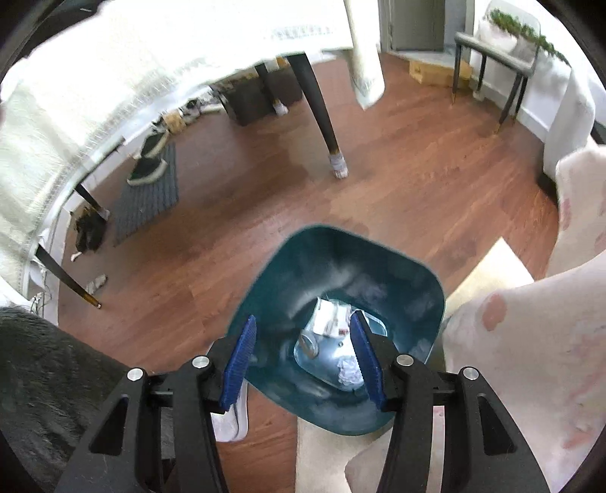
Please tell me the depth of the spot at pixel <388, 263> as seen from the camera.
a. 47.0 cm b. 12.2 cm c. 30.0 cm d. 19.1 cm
c. 30.0 cm
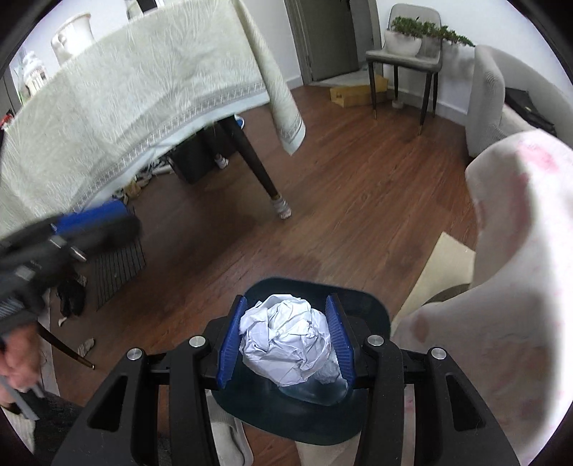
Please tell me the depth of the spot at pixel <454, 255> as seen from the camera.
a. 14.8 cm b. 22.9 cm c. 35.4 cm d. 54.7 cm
d. 54.7 cm
